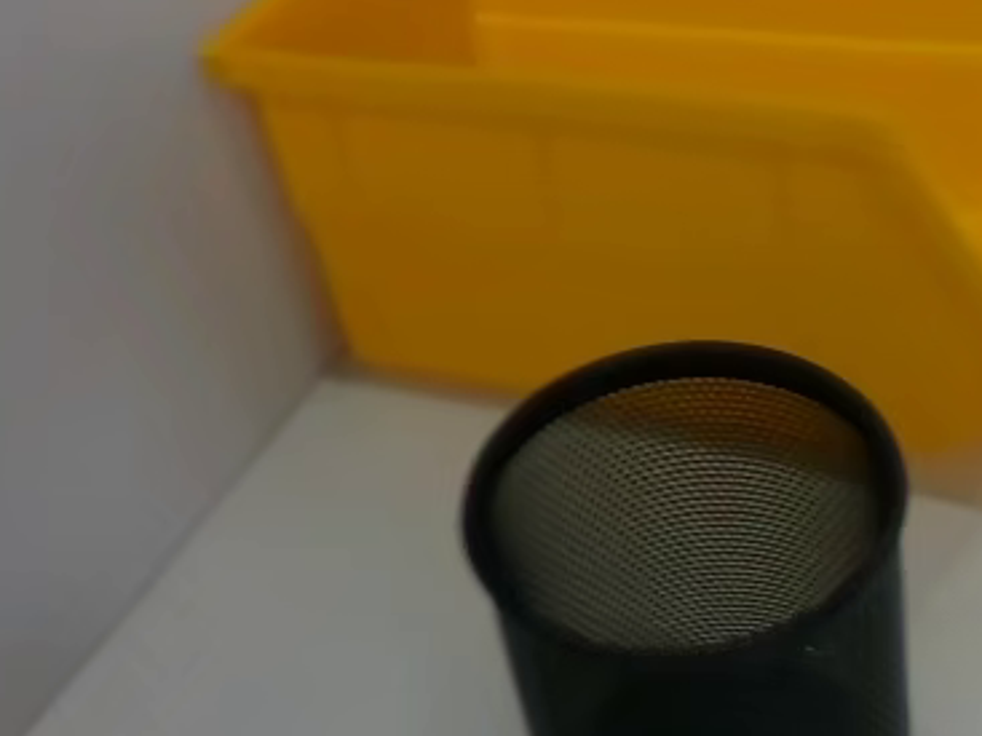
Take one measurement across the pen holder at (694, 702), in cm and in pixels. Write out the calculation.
Real size ≈ 7.4 cm
Edges: (510, 663), (903, 653)
Size in the image = √((903 - 510)² + (663 - 653)²) = 393 px
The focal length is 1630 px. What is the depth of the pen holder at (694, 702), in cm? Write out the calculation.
Distance = focal length · real size / size in the image = 1630 · 7.4 / 393 = 30.7 cm
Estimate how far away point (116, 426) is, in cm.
43.0
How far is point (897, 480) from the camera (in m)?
0.293
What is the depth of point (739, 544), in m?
0.363
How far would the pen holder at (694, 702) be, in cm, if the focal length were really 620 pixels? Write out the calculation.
Distance = focal length · real size / size in the image = 620 · 7.4 / 393 = 11.7 cm
